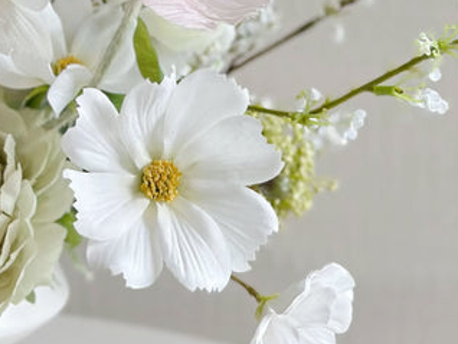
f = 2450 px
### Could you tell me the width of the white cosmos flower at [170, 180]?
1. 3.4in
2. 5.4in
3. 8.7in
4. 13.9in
1.

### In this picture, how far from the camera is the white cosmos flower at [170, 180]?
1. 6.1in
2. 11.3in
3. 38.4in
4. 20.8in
3.

